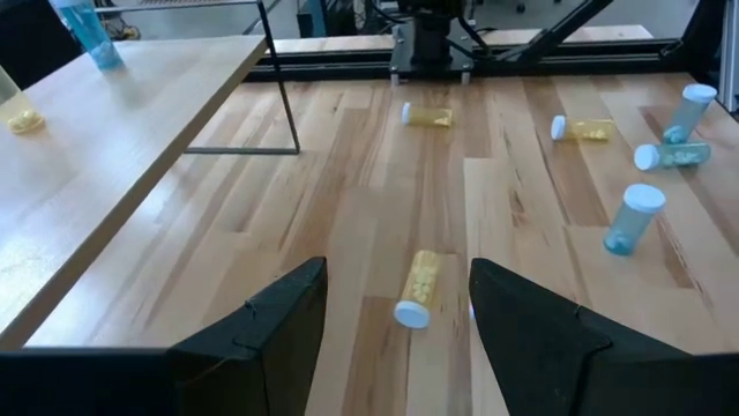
[request] Would a line sliding down from the top of the photo reach the blue bottle at (644, 200) before the yellow bottle at (411, 307)?
(a) yes (b) no
[reply] (a) yes
[request] Moving your eyes upward from the bottom of the picture, which do you hit first: the blue bottle at (644, 200) or the yellow bottle at (411, 307)?
(a) the yellow bottle (b) the blue bottle
[reply] (a) the yellow bottle
